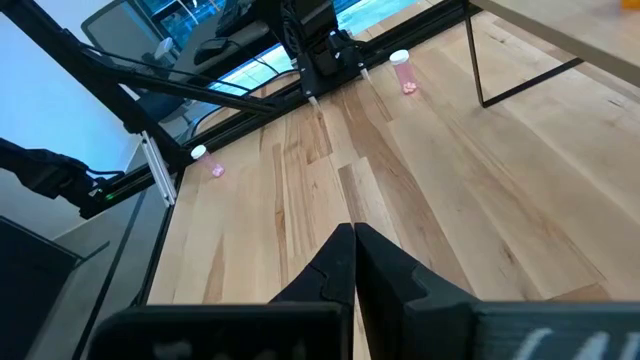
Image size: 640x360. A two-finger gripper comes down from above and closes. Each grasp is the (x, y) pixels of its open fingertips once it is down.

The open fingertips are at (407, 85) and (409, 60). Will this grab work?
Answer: Yes

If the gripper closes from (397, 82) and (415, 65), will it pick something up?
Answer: Yes

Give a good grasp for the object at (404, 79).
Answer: [[390, 79], [420, 67]]

